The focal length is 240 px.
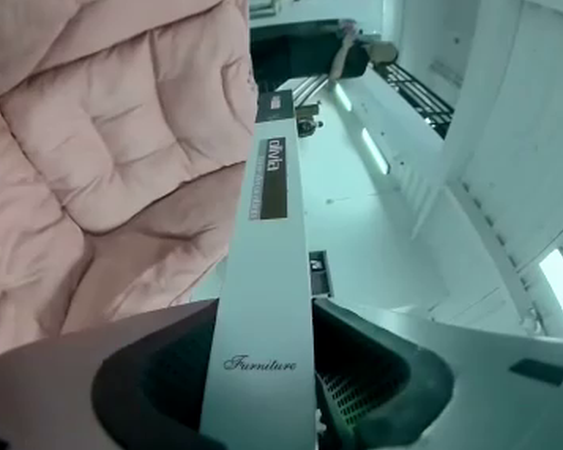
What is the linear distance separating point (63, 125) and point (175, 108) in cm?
20.9

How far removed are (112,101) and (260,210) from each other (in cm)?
41.2

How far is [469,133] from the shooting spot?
5.989 ft

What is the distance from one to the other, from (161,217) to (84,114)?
0.257 m

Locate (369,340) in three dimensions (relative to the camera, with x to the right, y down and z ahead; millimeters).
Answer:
(27, 36, 70)

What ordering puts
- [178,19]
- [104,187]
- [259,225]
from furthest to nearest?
[104,187]
[178,19]
[259,225]

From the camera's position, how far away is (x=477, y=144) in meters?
1.906

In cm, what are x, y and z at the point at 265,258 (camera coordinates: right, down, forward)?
(-0.7, 1.4, 10.2)

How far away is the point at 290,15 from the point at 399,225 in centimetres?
336.7

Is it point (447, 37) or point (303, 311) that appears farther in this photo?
point (447, 37)

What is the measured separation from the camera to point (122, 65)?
0.297 m

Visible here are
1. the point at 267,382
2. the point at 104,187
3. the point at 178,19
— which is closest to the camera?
the point at 267,382

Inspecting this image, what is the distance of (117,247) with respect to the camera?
430mm

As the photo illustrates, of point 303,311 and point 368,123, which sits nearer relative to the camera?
point 303,311

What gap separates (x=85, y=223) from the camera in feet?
1.307

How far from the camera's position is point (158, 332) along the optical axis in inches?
2.90

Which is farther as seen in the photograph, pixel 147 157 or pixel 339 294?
pixel 339 294

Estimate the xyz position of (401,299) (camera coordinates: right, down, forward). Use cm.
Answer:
(156.9, 101.1, 301.0)

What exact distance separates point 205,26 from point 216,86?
11.4 centimetres

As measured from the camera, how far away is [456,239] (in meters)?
2.443

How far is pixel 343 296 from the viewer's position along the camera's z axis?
3081 mm

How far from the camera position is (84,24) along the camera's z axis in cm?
19.1

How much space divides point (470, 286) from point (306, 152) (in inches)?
128.16
